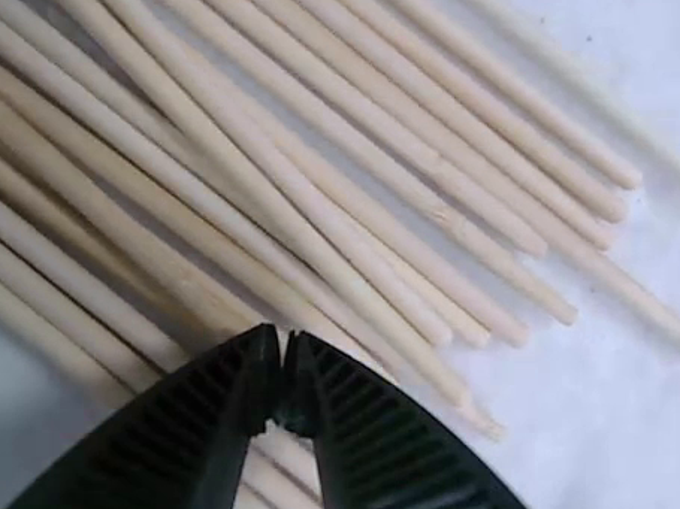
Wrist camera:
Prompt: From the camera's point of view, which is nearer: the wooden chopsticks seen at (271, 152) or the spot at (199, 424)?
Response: The spot at (199, 424).

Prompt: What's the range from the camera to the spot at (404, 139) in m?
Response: 0.152 meters.

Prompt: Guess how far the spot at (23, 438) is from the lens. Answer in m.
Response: 0.129 meters.

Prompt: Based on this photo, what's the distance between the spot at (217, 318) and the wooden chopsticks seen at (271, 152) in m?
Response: 0.037 meters.

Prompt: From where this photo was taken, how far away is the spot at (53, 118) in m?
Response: 0.135 meters.

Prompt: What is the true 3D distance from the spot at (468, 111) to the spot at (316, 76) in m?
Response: 0.036 meters.

